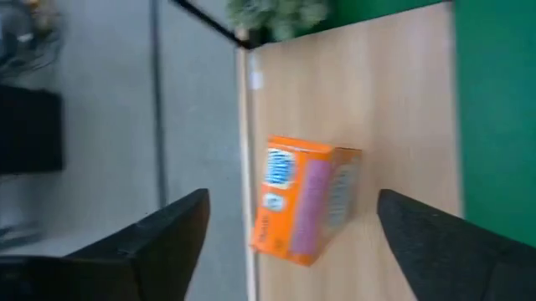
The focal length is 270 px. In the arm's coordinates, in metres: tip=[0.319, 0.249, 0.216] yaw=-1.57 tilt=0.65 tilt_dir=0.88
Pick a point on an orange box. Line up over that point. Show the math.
Orange box: pixel (307, 187)
Where the gripper would land: (339, 189)
Error right in the picture ≈ -0.012 m
Error up in the picture ≈ 0.002 m
Picture right, in the arm's axes = (cos(yaw), sin(yaw)) = (cos(-1.57), sin(-1.57)) = (0.001, -1.000)
Picture up, in the arm's axes = (-sin(yaw), cos(yaw)) = (1.000, 0.001)
Move = error right × picture right + error up × picture up = -0.012 × (0.001, -1.000) + 0.002 × (1.000, 0.001) = (0.002, 0.012) m
Target = tip + move = (0.319, 0.249) + (0.002, 0.012) = (0.321, 0.261) m
Distance to move = √(0.002² + 0.012²) = 0.012 m
Lined up to begin with (within 0.02 m)? 0.012 < 0.02, so yes
